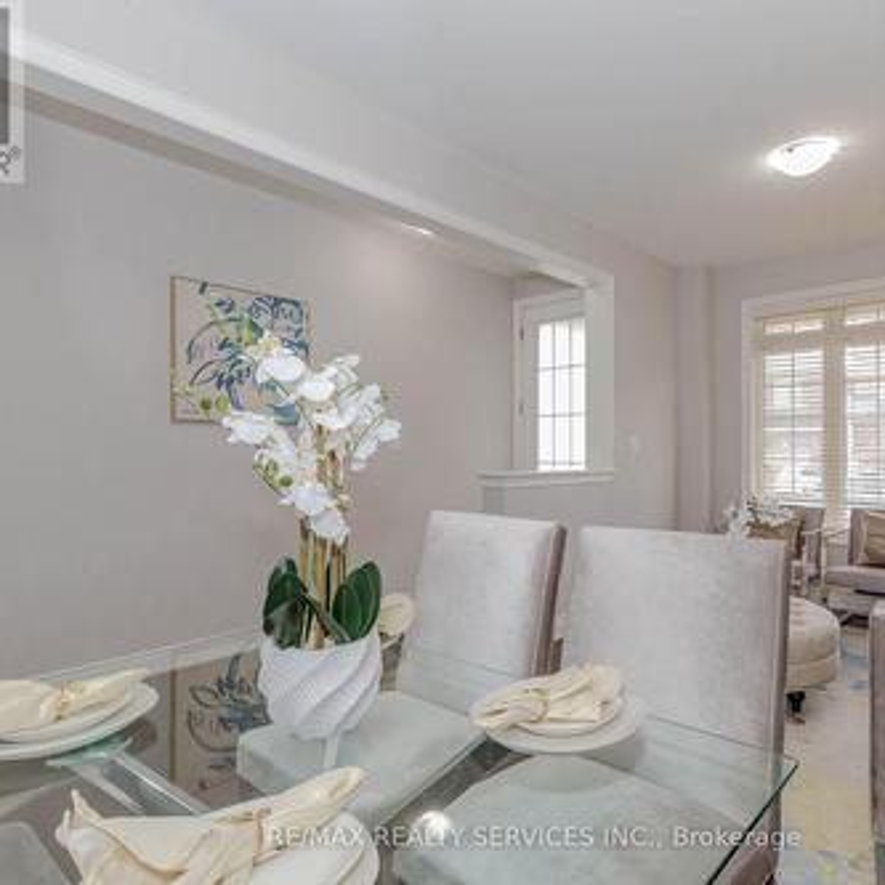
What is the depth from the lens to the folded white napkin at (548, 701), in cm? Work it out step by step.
Opposite edges: (473, 723), (622, 678)
Real size across the view ≈ 29.2 cm
Size in pixels = √((622 - 473)² + (723 - 678)²) = 156 px
Focal length ≈ 630 px
Depth = focal length × real size / size in pixels = 630 × 29.2 / 156 = 117.9 cm
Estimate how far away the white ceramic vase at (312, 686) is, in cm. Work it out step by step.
Opposite edges: (258, 685), (381, 685)
Real size across the view ≈ 22.7 cm
Size in pixels = 381 - 258 = 123 px
Depth = focal length × real size / size in pixels = 630 × 22.7 / 123 = 116.3 cm
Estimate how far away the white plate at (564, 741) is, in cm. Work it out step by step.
Opposite edges: (495, 743), (641, 709)
Real size across the view ≈ 27.0 cm
Size in pixels = √((641 - 495)² + (743 - 709)²) = 150 px
Depth = focal length × real size / size in pixels = 630 × 27.0 / 150 = 113.4 cm
